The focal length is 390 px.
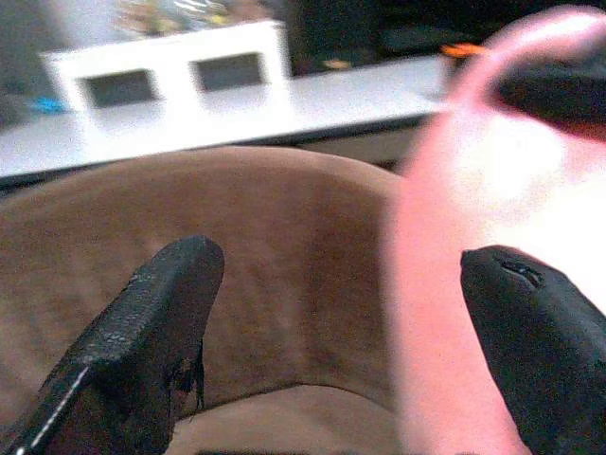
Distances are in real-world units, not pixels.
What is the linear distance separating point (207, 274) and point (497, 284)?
6.4 cm

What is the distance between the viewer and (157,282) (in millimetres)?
72

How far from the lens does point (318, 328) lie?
556mm

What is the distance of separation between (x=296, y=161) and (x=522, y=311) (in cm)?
51.8

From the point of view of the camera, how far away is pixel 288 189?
1.824ft

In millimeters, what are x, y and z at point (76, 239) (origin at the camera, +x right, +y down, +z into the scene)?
(-308, 17, 520)

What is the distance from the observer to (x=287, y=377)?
1.985ft

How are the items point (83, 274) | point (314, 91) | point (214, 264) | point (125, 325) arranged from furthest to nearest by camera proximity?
1. point (314, 91)
2. point (83, 274)
3. point (214, 264)
4. point (125, 325)

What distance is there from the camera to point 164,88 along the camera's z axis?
1.203 metres

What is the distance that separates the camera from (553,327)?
0.220ft

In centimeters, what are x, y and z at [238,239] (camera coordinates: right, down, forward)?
(-9.5, 1.8, 55.3)

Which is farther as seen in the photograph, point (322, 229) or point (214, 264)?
point (322, 229)

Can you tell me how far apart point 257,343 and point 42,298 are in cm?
29.1

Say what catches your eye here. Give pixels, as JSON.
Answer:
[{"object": "pillow", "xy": [454, 256]}]

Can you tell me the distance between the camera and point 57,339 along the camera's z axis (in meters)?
0.502

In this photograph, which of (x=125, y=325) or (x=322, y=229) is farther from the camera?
(x=322, y=229)

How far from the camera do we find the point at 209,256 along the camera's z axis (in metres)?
0.092

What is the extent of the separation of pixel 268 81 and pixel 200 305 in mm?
1125
